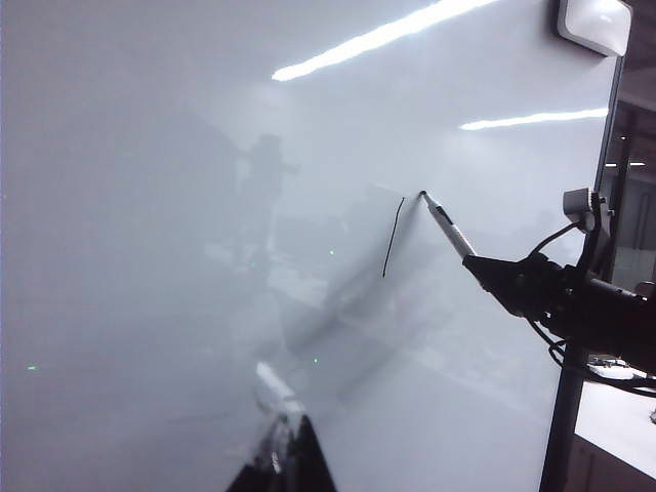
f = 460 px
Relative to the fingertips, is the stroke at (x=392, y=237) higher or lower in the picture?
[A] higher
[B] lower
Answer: A
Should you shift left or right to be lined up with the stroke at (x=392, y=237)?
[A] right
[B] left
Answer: A
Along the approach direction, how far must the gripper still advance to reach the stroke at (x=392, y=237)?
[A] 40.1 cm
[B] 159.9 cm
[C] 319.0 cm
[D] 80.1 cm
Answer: A
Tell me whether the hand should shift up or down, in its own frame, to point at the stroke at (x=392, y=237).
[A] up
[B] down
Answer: B
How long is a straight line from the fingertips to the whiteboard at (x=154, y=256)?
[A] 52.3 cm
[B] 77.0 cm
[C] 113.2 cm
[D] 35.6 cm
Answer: D
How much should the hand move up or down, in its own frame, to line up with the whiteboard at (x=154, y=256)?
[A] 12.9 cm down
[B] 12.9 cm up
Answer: A
